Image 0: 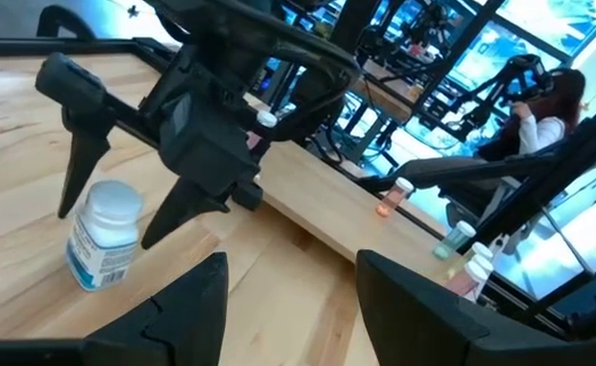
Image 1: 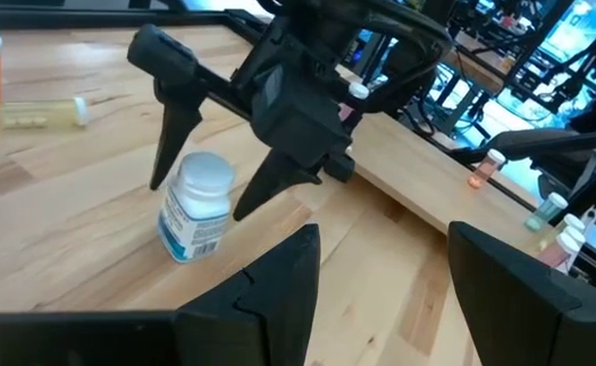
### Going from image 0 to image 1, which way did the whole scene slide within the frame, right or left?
right

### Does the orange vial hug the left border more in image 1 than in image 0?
no

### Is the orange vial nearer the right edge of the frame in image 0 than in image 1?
no

